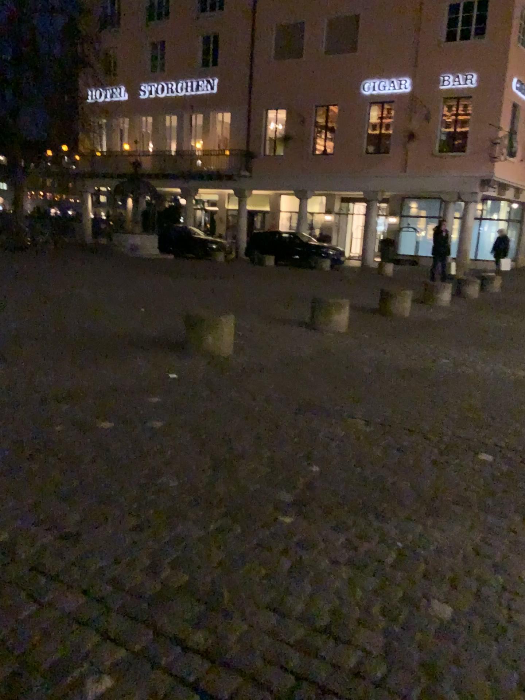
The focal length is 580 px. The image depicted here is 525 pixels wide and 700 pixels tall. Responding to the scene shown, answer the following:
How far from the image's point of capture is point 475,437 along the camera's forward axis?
377cm

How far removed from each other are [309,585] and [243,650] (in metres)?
0.41

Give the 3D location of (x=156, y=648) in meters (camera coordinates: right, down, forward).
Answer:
(-0.32, 0.91, 1.74)

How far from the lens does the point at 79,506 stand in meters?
2.62

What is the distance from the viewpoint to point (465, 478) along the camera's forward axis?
3.10 meters

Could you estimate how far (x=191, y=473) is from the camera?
119 inches

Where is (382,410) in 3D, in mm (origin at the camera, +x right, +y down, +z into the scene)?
(884, 494, 4250)

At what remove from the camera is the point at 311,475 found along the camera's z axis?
304cm

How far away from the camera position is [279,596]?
202cm

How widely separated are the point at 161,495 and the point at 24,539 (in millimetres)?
636

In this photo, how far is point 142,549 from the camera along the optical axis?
2275mm

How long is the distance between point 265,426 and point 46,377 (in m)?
1.99

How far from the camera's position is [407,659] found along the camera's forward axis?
1747mm

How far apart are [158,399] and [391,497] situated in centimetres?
207

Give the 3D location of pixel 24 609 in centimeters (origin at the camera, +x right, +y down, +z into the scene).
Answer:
(-77, 87, 189)

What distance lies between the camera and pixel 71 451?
3250 millimetres

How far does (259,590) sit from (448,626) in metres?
0.64

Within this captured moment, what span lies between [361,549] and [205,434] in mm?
1495
